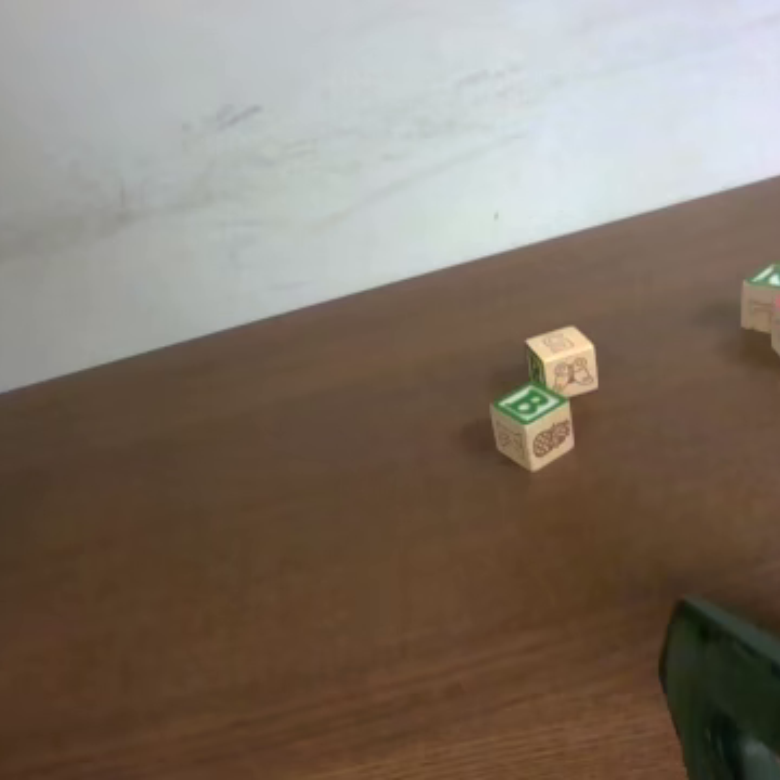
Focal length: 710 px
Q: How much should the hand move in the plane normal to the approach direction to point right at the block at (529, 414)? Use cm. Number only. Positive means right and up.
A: [10.5, -9.5]
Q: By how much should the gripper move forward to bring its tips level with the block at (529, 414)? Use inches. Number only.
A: 9.6
